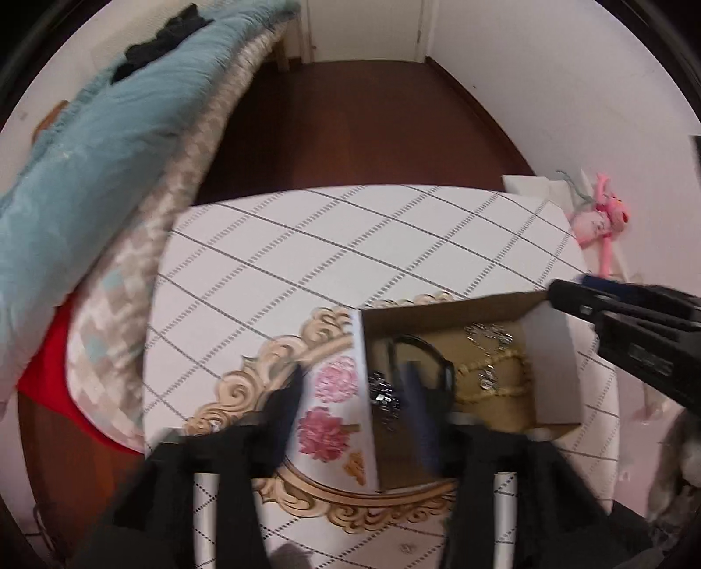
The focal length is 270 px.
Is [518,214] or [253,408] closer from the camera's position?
[253,408]

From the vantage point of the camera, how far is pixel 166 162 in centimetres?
31.3

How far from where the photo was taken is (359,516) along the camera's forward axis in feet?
0.572

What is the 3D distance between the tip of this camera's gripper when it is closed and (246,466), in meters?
0.078

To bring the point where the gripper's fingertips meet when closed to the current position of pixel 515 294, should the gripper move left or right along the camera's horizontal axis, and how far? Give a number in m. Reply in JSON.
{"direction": "right", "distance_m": 0.122}

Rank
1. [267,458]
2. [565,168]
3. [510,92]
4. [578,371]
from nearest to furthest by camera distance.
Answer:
[267,458] < [578,371] < [565,168] < [510,92]

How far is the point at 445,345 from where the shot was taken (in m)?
0.230

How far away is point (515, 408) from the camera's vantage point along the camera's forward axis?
0.678 ft

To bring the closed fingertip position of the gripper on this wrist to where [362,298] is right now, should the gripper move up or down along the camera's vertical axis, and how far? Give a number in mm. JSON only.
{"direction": "up", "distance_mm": 34}

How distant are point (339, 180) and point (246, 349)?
0.816m

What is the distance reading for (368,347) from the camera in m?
0.227

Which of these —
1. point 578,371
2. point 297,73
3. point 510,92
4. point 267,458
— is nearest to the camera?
point 267,458

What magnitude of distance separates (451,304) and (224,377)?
20.2 centimetres

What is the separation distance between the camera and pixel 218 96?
435 millimetres

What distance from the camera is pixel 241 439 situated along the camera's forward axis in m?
0.069

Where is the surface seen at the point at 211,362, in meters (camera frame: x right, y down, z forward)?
(-0.133, 0.062, 0.224)

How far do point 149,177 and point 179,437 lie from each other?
1.256 feet

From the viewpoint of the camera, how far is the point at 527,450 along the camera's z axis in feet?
0.192

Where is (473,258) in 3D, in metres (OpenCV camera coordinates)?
(0.129, -0.041, 0.266)

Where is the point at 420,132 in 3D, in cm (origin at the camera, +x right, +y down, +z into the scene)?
(30.7, -74.3, 102.3)

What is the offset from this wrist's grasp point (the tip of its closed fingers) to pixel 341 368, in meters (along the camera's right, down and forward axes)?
(-0.009, 0.026, 0.095)

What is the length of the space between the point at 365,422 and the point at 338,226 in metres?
0.201

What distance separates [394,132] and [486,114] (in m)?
0.556

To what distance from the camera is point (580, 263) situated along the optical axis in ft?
0.881

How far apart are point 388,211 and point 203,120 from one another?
0.442m

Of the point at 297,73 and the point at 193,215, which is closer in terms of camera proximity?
the point at 193,215
